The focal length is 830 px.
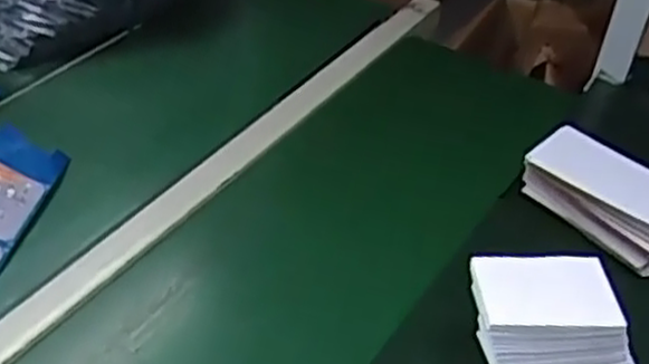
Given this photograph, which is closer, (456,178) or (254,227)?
(254,227)

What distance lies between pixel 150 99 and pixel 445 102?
1.316ft

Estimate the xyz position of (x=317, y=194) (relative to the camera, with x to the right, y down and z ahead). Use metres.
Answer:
(-0.008, 0.015, 0.975)

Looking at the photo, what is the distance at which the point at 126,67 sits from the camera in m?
1.08

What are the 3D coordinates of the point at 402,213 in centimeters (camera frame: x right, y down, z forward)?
(10.3, 4.2, 110.1)

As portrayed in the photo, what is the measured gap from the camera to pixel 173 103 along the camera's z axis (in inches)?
45.95

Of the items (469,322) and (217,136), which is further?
(217,136)

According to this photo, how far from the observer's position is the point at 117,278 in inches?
29.02

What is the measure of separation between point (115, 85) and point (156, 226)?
0.33m

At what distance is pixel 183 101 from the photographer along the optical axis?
117.8 centimetres

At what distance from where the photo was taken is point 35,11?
0.97 metres

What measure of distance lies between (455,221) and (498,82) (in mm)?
200

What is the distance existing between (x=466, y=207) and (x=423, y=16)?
0.965 feet

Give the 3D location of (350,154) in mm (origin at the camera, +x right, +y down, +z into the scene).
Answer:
(32, -34, 1028)

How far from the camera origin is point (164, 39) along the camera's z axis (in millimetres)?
1091

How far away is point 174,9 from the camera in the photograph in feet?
3.49

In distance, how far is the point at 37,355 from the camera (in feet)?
2.25

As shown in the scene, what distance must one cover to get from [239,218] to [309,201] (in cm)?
11.9

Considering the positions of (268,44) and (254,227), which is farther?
(268,44)

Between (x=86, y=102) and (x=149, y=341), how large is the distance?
0.44 m

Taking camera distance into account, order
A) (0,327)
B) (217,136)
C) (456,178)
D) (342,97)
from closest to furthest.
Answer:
(0,327)
(342,97)
(456,178)
(217,136)

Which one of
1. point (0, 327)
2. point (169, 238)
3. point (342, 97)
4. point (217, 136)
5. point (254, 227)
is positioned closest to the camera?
point (0, 327)

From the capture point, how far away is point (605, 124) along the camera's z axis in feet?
3.29
